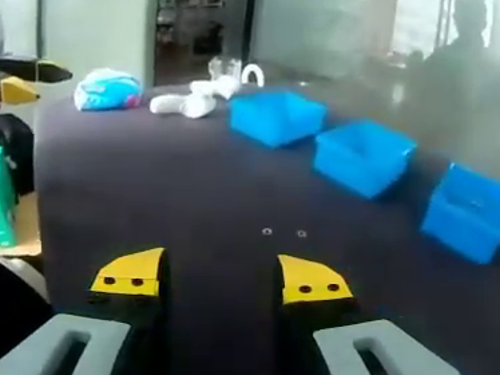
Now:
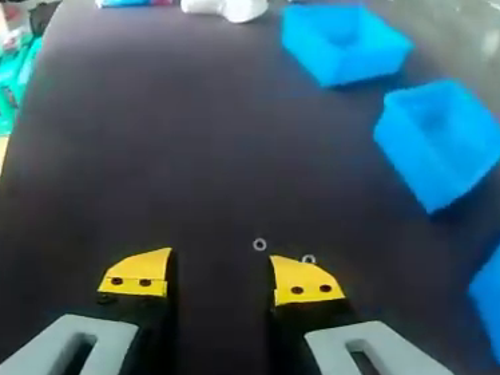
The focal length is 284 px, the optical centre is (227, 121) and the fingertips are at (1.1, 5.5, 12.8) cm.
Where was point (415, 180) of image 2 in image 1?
[353, 180]
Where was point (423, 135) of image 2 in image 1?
[350, 153]
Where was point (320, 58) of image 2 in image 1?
[265, 127]
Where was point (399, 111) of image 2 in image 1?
[328, 142]
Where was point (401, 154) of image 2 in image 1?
[338, 168]
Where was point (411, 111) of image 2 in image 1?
[337, 140]
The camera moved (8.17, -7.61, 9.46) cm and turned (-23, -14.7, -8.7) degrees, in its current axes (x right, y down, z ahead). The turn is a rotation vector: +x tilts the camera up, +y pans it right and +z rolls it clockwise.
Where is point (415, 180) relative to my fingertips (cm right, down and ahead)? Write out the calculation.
Match in image 1: (353, 180)
Lens distortion: noticeable, but triangulation still works here
With the camera's turn undone = (353, 180) rotated by (23, 14.7, 8.7) degrees = (447, 92)
Parallax in y = 92 - 180 = -88 px
Pixels from centre = 92 - 121 = -29 px
Depth = (focal length * move down - pixels from centre * move ahead) / parallax = (284 * (-7.61) - (-29) * 9.46) / (-88) = (-2161.24 - (-274.34)) / (-88) = -1886.9 / (-88) = 21.4 cm
Right of the camera ~ 17.0 cm
Down from the camera ~ 5.3 cm
From the fingertips = (right, down, depth) - fingertips = (17.0, 5.3, 21.4) - (1.1, 5.5, 12.8) = (15.9, -0.2, 8.6) cm
Would the fingertips close on that exact spot? no
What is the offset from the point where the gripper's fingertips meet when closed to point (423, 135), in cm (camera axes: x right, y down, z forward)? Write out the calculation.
Match in image 1: (350, 153)
Lens distortion: noticeable, but triangulation still works here
With the camera's turn undone = (350, 153) rotated by (23, 14.7, 8.7) degrees = (456, 61)
Parallax in y = 61 - 135 = -74 px
Pixels from centre = 61 - 121 = -60 px
Depth = (focal length * move down - pixels from centre * move ahead) / parallax = (284 * (-7.61) - (-60) * 9.46) / (-74) = (-2161.24 - (-567.6)) / (-74) = -1593.64 / (-74) = 21.5 cm
Right of the camera ~ 17.8 cm
Down from the camera ~ 1.3 cm
From the fingertips = (right, down, depth) - fingertips = (17.8, 1.3, 21.5) - (1.1, 5.5, 12.8) = (16.7, -4.2, 8.7) cm
Would the fingertips close on that exact spot? no
